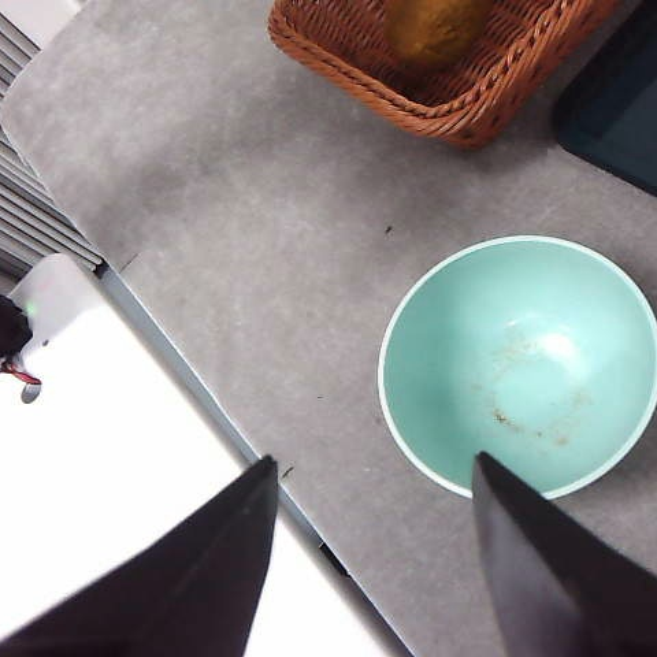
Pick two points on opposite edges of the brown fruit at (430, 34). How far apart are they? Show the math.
Actual size ≈ 5.9 cm
Edge pixels: (385, 34), (481, 34)
Apparent size = 481 - 385 = 96 px
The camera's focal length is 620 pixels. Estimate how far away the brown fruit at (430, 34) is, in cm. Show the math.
Depth = focal length * actual size / apparent size = 620 * 5.9 / 96 = 38.1 cm
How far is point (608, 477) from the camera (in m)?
0.285
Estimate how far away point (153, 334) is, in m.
0.444
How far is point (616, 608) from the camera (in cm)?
7.1
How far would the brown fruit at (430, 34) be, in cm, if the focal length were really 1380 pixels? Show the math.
Depth = focal length * actual size / apparent size = 1380 * 5.9 / 96 = 84.8 cm
